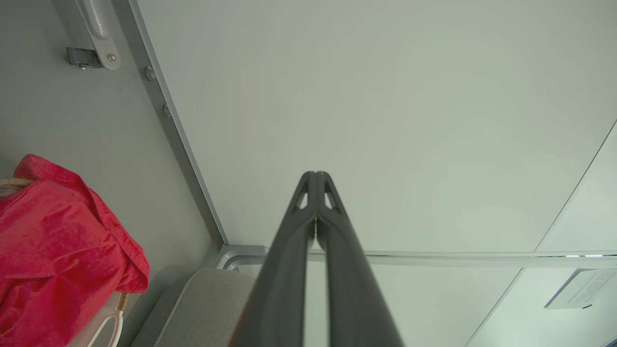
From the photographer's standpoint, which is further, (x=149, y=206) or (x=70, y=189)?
(x=149, y=206)

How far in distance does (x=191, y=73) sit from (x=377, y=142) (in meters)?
0.495

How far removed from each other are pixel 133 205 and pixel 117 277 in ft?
0.838

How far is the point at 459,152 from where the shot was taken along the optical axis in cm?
59.3

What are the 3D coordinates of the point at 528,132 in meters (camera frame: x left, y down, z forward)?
(-0.516, -0.077, 0.541)

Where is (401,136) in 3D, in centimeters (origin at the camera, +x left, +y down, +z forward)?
(-23.2, -7.3, 59.5)

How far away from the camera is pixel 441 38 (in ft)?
1.538

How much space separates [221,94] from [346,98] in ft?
1.023

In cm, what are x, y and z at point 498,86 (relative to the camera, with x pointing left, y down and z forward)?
(-40.7, -17.0, 49.8)

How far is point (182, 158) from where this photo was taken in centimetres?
77.2

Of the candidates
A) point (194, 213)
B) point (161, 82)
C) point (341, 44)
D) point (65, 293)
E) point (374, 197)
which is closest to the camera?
point (65, 293)

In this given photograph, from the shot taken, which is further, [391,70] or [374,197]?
[374,197]

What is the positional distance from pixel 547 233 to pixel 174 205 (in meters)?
1.172

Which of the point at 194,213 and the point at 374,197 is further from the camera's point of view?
the point at 194,213

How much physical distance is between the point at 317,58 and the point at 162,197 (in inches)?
22.76

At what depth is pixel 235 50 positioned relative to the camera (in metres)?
0.534

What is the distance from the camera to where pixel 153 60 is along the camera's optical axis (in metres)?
0.562

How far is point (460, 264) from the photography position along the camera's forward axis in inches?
31.33

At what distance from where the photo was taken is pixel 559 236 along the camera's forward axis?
69.0 cm

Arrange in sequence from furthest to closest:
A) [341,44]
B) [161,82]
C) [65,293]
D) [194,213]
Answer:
[194,213], [161,82], [341,44], [65,293]

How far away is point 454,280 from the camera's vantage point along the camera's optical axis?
33.22 inches

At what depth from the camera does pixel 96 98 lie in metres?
0.486

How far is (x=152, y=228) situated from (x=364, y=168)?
0.610 meters
